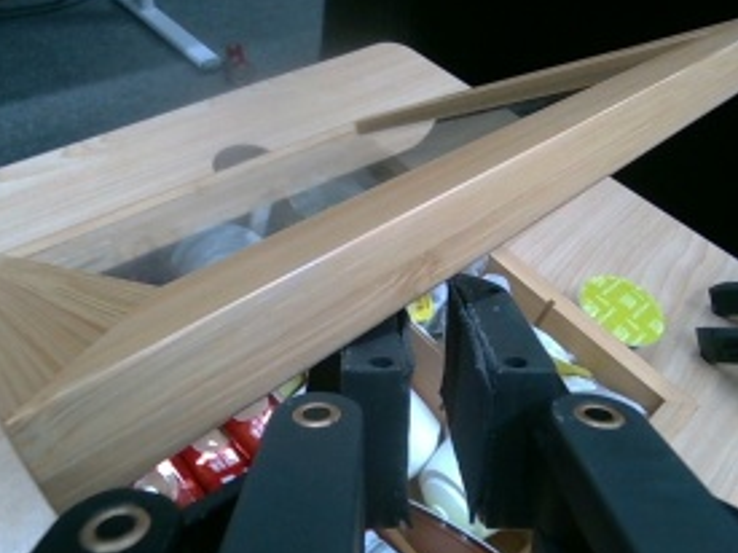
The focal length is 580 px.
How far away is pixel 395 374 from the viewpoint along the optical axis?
0.259ft

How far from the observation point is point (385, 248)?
0.281 feet

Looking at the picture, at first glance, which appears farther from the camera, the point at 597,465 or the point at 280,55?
the point at 280,55

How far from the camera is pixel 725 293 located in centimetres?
39.6

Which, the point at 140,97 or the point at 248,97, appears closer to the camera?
the point at 248,97

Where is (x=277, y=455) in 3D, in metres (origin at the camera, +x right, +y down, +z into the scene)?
(-0.010, 0.019, 0.063)

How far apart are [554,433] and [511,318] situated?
24 millimetres

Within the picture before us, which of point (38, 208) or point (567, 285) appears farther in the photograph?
point (567, 285)

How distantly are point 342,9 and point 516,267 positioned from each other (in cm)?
123.4

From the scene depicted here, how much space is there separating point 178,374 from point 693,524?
0.185 feet

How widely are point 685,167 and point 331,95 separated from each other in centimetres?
60.5

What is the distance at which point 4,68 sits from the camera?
156.5 cm

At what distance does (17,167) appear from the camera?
0.387m

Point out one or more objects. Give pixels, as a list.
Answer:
- raised glass-paned lid (360,256)

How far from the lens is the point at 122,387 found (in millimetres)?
66

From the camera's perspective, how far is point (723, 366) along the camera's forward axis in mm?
382

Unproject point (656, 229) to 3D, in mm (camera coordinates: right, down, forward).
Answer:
(230, -37, 467)

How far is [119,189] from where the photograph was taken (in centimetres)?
39.0
